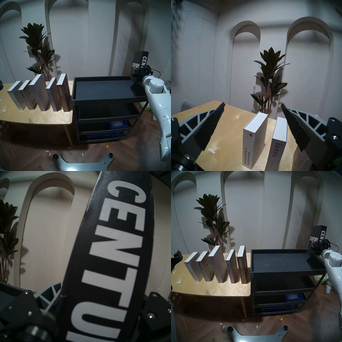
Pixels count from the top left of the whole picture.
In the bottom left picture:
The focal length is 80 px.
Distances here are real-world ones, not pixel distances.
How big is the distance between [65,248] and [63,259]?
18.0cm

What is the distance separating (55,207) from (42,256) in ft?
2.94

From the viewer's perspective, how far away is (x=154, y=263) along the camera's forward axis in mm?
1496

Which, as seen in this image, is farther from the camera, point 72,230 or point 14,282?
point 14,282

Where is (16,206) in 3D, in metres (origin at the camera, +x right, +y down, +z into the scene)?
(-1.108, -0.784, 1.123)

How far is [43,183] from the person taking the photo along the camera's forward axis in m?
1.29

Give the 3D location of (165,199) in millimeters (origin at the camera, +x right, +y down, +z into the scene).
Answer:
(1711, -1261, 1302)

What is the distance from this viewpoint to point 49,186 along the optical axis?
1.31 meters

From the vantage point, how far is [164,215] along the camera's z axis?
1355mm

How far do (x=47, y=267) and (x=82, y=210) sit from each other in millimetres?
1159

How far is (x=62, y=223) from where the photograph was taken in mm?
1441

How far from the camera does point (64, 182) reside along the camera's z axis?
1320 mm

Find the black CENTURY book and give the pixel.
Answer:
(112, 242)

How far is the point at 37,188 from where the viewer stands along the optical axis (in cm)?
130.1

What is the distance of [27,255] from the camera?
148.8 centimetres

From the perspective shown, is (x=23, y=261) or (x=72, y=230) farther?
(x=23, y=261)

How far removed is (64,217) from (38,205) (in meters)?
0.51
